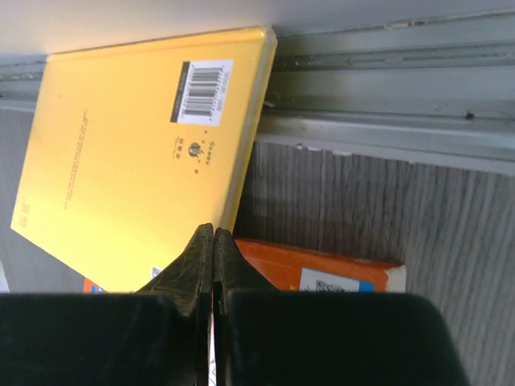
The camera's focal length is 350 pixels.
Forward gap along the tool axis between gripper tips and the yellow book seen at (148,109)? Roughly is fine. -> 3 inches
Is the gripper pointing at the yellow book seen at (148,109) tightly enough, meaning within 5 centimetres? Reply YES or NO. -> YES
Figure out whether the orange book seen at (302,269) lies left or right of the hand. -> Right
